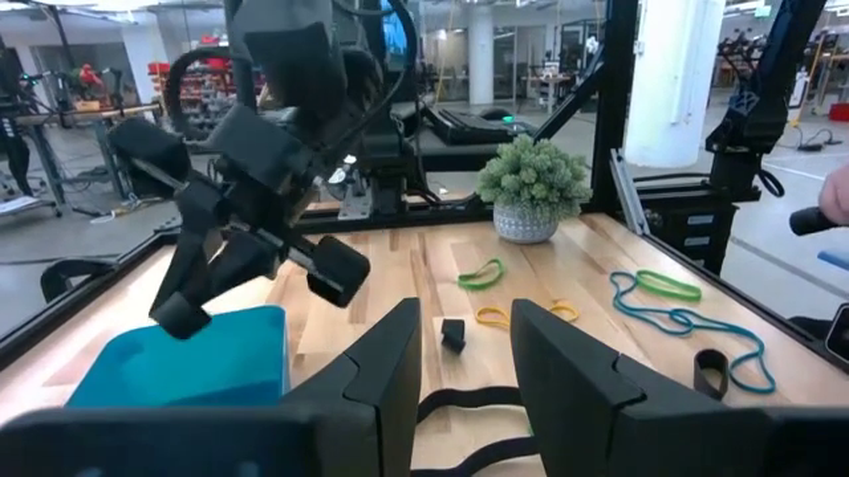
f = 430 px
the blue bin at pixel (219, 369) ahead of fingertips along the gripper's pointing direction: 0.198 metres
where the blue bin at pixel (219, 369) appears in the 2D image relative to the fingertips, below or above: below
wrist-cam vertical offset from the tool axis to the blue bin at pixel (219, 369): down 0.162 metres
